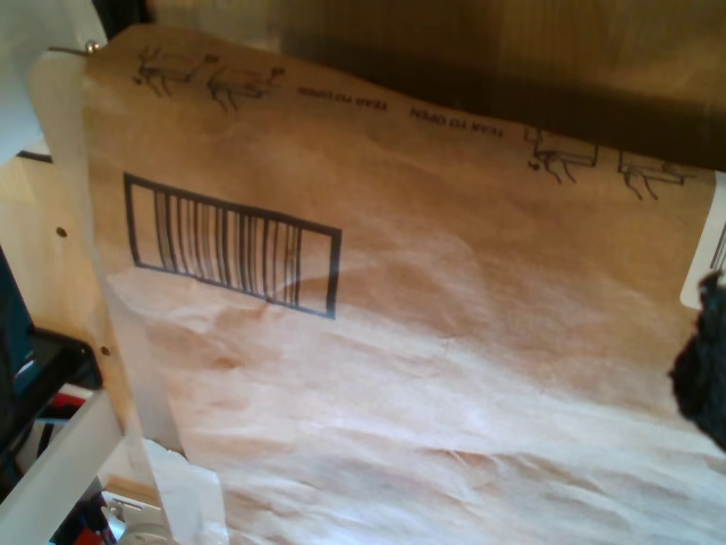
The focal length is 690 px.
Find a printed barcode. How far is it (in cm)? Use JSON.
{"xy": [231, 243], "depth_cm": 21.8}
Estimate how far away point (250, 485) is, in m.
0.37
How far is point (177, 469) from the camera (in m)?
0.39
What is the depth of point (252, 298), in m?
0.23
